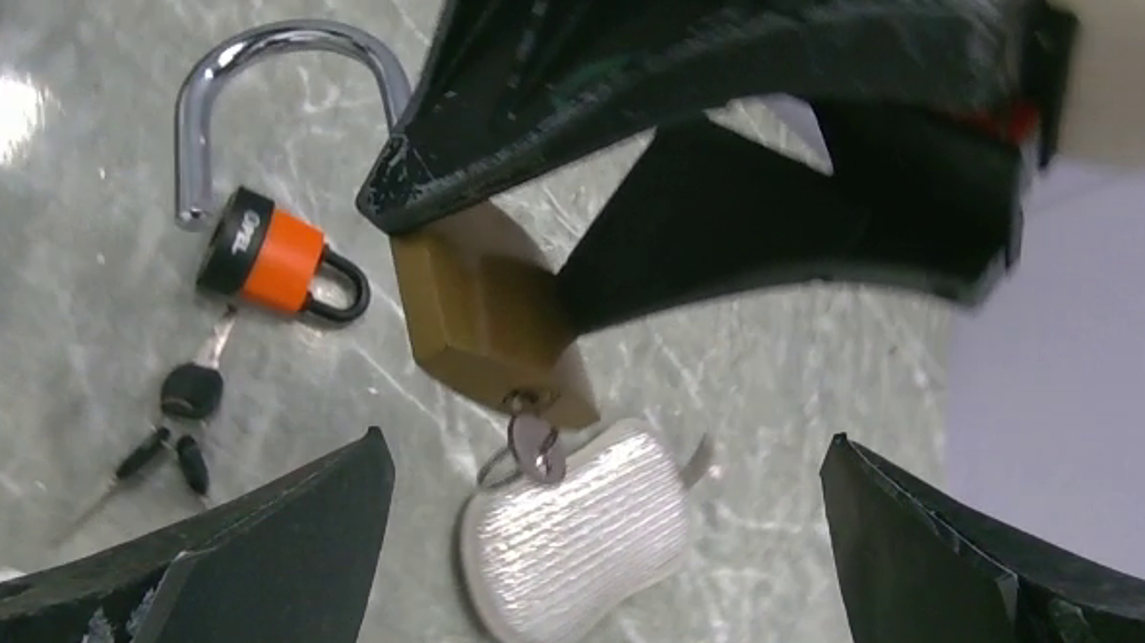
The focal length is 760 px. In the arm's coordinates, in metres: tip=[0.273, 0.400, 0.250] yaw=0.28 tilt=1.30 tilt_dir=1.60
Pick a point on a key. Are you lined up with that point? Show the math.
Key: at (192, 392)
Spot straight below the gripper: (261, 548)
Error right in the picture ≈ -0.038 m
Error up in the picture ≈ 0.060 m
Picture right, in the arm's axes = (cos(yaw), sin(yaw)) = (cos(0.28), sin(0.28)) = (0.961, 0.276)
Picture up, in the arm's axes = (-sin(yaw), cos(yaw)) = (-0.276, 0.961)
Move = error right × picture right + error up × picture up = -0.038 × (0.961, 0.276) + 0.060 × (-0.276, 0.961) = (-0.053, 0.047) m
Target = tip + move = (0.273, 0.400) + (-0.053, 0.047) = (0.220, 0.447) m
Length of the move = √((-0.053)² + 0.047²) = 0.071 m
Lined up (within 0.02 m)? 0.071 ≥ 0.02, so no
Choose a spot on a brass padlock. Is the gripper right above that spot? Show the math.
Brass padlock: at (493, 337)
Spot straight below the gripper: (261, 548)
Error right in the picture ≈ -0.016 m (measured in the arm's xy plane; from this camera angle, the point appears right of the landing spot)
Error up in the picture ≈ 0.027 m
Picture right, in the arm's axes = (cos(yaw), sin(yaw)) = (cos(0.28), sin(0.28)) = (0.961, 0.276)
Picture up, in the arm's axes = (-sin(yaw), cos(yaw)) = (-0.276, 0.961)
Move = error right × picture right + error up × picture up = -0.016 × (0.961, 0.276) + 0.027 × (-0.276, 0.961) = (-0.023, 0.022) m
Target = tip + move = (0.273, 0.400) + (-0.023, 0.022) = (0.250, 0.422) m
Length of the move = √((-0.023)² + 0.022²) = 0.032 m
Lined up (within 0.02 m)? 0.032 ≥ 0.02, so no
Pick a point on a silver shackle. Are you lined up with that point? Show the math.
Silver shackle: at (281, 37)
Spot straight below the gripper: (261, 548)
Error right in the picture ≈ -0.061 m (measured in the arm's xy plane; from this camera angle, the point appears right of the landing spot)
Error up in the picture ≈ 0.103 m
Picture right, in the arm's axes = (cos(yaw), sin(yaw)) = (cos(0.28), sin(0.28)) = (0.961, 0.276)
Picture up, in the arm's axes = (-sin(yaw), cos(yaw)) = (-0.276, 0.961)
Move = error right × picture right + error up × picture up = -0.061 × (0.961, 0.276) + 0.103 × (-0.276, 0.961) = (-0.087, 0.082) m
Target = tip + move = (0.273, 0.400) + (-0.087, 0.082) = (0.186, 0.482) m
Length of the move = √((-0.087)² + 0.082²) = 0.120 m
Lined up (within 0.02 m)? 0.120 ≥ 0.02, so no
